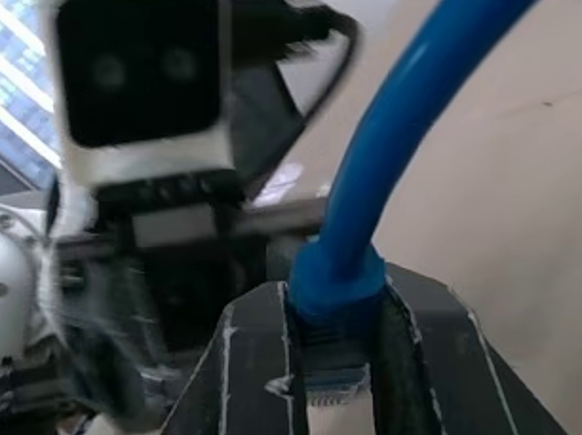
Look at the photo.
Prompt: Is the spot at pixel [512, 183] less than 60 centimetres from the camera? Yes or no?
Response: yes

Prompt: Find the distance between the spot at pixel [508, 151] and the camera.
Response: I'd say 40.8 centimetres.

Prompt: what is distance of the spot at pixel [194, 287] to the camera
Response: 17.9 centimetres, roughly.

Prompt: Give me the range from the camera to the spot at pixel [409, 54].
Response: It's roughly 6.7 centimetres from the lens.

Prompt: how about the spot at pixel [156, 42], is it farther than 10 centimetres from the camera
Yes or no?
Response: yes

